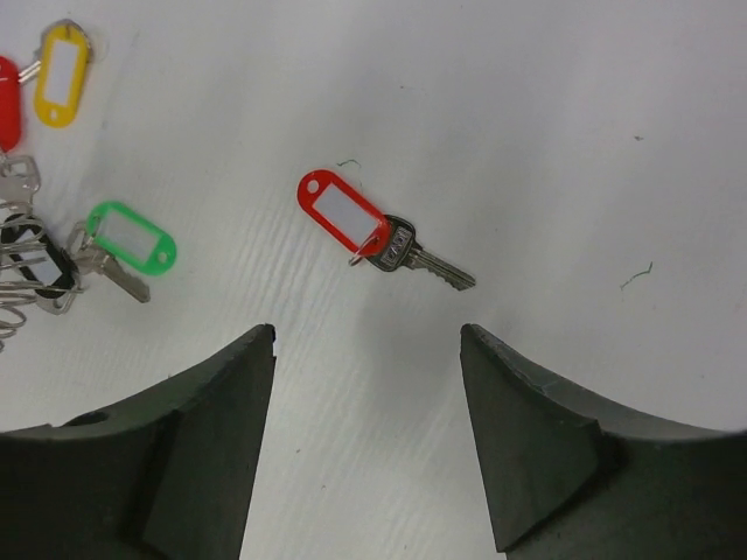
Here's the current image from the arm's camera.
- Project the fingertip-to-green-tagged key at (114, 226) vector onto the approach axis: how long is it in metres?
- Approx. 0.08 m
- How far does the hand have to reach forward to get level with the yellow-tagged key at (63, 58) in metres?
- Approx. 0.14 m
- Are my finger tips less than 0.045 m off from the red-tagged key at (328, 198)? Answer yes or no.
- No
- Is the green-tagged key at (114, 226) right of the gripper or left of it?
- Left
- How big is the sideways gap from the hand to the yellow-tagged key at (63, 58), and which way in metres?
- 0.15 m left
